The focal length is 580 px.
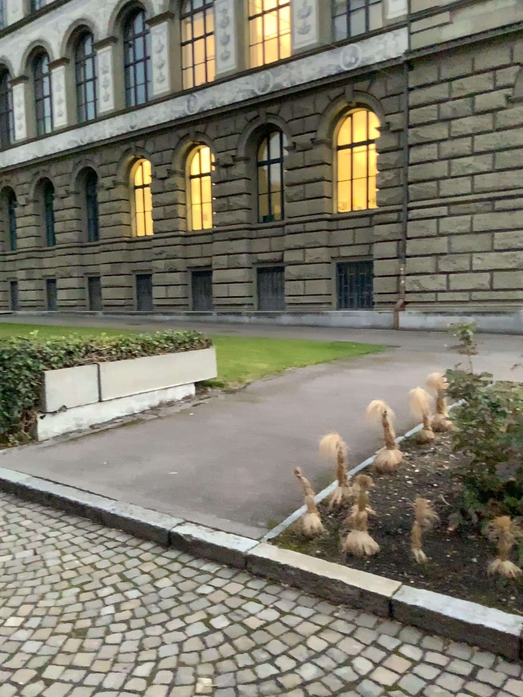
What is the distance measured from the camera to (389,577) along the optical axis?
2834 millimetres

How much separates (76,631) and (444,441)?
2.84 metres

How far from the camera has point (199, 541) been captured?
3.43 meters

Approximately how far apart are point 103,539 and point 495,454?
241 centimetres

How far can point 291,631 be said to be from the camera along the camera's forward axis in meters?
2.58

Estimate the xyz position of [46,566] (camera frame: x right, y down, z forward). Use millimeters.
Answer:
(-1219, 1284, 3281)

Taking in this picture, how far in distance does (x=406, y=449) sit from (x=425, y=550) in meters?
1.43

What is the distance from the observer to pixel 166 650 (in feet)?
8.13

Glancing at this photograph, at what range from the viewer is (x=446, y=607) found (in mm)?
2557

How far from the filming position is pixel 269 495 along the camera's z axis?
13.1 ft

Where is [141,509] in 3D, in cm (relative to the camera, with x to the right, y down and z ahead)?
(-79, 112, 382)

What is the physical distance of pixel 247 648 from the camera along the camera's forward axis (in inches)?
97.5

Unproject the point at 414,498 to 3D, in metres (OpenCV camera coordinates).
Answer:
(0.92, 0.95, 3.46)

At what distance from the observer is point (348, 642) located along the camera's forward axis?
249cm

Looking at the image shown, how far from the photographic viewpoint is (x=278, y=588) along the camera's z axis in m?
2.94
